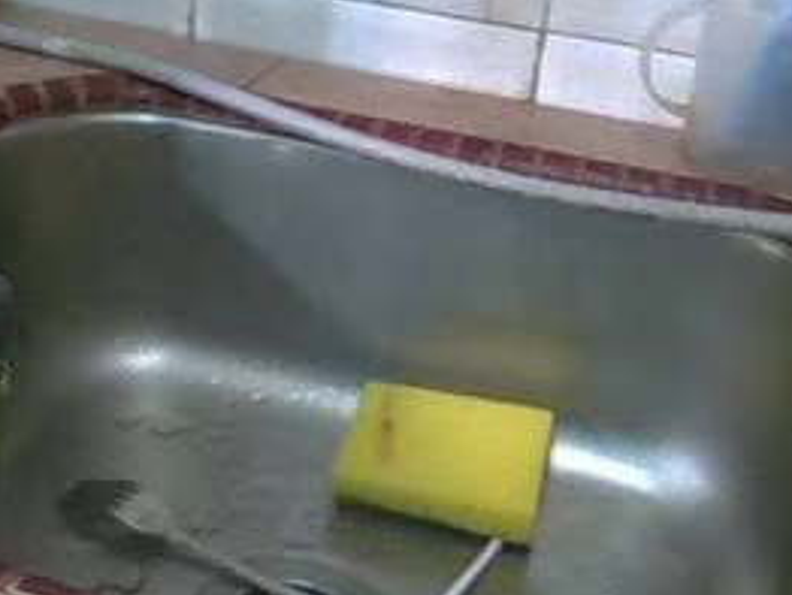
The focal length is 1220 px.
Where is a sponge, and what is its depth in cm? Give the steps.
Location: (424, 457)
Edges: (345, 439), (541, 478)
Apparent size = √((541 - 345)² + (478 - 439)²) = 200 px
Actual size ≈ 9.3 cm
Distance = focal length · actual size / apparent size = 1220 · 9.3 / 200 = 56.7 cm
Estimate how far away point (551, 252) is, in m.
0.55
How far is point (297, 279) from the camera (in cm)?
60.8
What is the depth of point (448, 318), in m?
0.59
